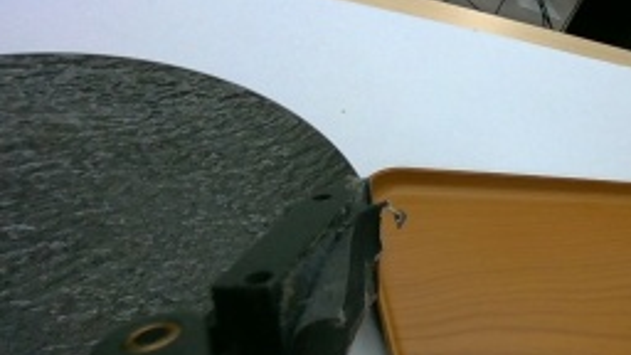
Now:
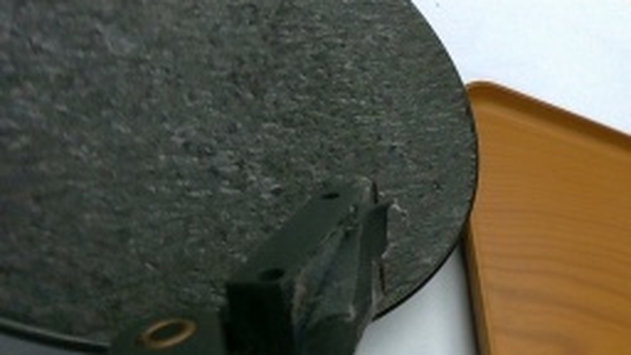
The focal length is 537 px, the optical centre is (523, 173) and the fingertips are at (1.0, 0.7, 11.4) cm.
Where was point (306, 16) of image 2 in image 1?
[203, 157]
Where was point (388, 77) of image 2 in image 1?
[286, 191]
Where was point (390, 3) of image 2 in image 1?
[281, 125]
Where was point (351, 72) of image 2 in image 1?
[250, 196]
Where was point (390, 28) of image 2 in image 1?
[284, 146]
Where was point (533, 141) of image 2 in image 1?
[452, 209]
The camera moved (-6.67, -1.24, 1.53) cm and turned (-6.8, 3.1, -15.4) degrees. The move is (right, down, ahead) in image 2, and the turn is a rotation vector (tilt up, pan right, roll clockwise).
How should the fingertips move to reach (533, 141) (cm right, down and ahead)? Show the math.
Match in image 1: (452, 209)
Lens distortion: small
With the camera's turn undone = (452, 209) rotated by (6.8, -3.1, 15.4) degrees = (424, 122)
Shift in x = 424 - 533 = -109 px
Pixels from centre = 424 - 523 = -99 px
Depth = (focal length × move right - pixels from centre × move ahead) / shift = (537 × (-6.67) - (-99) × 1.53) / (-109) = (-3581.79 - (-151.47)) / (-109) = -3430.32 / (-109) = 31.5 cm
Right of the camera = (x - centre x) × depth / focal length = (533 - 523) × 31.5 / 537 = 0.6 cm
Down from the camera = (y - centre y) × depth / focal length = (141 - 173) × 31.5 / 537 = -1.9 cm
Offset = (right, down, depth) - fingertips = (0.6, -1.9, 31.5) - (1.0, 0.7, 11.4) = (-0.4, -2.6, 20.1) cm
Is that point where the fingertips would close? no
